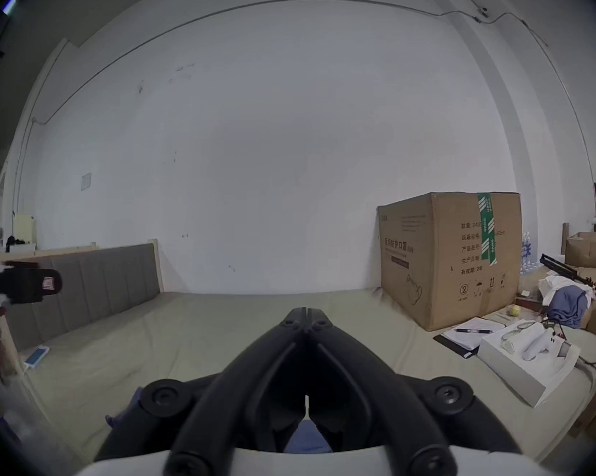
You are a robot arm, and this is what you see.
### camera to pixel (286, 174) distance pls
1197 millimeters

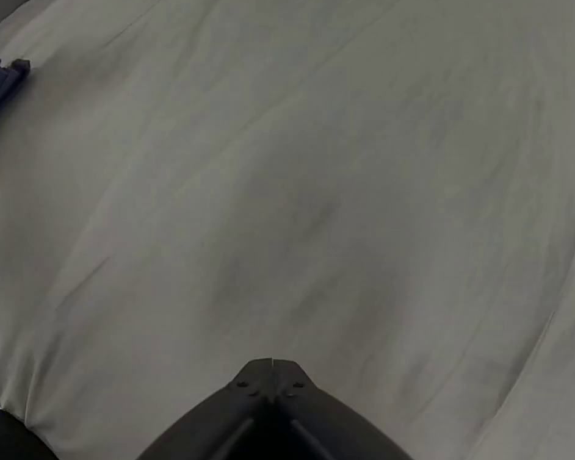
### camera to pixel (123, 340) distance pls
176 millimeters

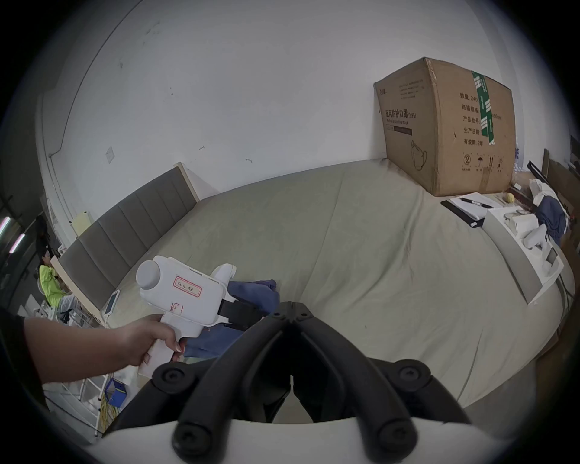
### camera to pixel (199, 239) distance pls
683 millimeters

